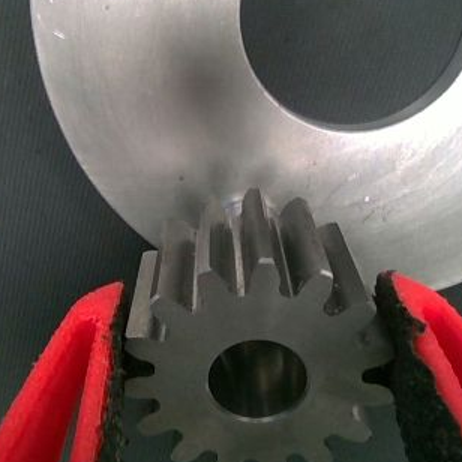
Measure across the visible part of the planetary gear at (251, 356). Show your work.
Actual size ≈ 4.0 cm
Opposite edges: (199, 224), (291, 454)
Size in the image = √((291 − 199)² + (454 − 224)²) = 248 px
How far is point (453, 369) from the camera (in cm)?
7.6
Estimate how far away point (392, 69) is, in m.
0.129
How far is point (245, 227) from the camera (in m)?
0.094
